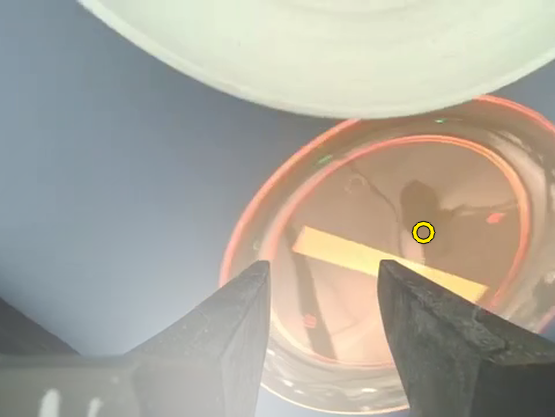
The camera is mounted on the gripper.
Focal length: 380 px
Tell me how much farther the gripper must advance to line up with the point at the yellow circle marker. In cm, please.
Around 5.1 centimetres forward.
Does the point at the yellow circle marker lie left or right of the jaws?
That's right.
